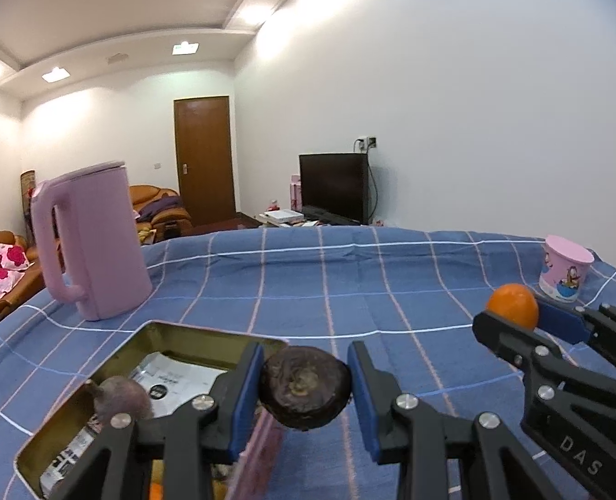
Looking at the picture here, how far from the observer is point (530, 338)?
0.09 metres

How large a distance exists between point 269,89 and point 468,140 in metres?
2.43

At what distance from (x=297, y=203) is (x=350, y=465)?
2.33 m

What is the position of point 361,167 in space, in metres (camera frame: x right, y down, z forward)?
(0.315, -0.493, 1.584)

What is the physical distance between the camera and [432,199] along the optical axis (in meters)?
1.35

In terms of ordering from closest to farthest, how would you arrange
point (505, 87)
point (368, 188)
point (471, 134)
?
1. point (505, 87)
2. point (471, 134)
3. point (368, 188)

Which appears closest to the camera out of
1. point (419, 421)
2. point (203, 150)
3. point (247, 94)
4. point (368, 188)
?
point (419, 421)

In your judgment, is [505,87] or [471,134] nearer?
[505,87]

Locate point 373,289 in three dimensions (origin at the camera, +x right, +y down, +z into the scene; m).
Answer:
(0.090, 0.053, 0.377)

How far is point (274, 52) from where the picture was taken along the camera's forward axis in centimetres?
250.1

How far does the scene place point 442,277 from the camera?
15.43 inches

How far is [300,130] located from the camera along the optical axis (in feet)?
7.80

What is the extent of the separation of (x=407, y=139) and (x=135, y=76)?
13.178 ft

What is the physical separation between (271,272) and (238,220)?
158.93 inches

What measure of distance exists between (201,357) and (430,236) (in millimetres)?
379

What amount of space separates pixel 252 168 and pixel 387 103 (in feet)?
8.23

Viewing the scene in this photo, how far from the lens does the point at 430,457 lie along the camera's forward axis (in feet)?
0.16

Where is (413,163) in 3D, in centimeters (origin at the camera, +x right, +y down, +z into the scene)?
(57.5, -48.5, 140.5)

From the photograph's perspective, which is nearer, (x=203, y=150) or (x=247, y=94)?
(x=247, y=94)

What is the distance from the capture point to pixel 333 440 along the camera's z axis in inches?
6.33

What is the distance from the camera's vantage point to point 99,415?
5.13 inches

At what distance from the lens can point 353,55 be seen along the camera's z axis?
5.135 ft

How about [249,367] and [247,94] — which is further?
[247,94]
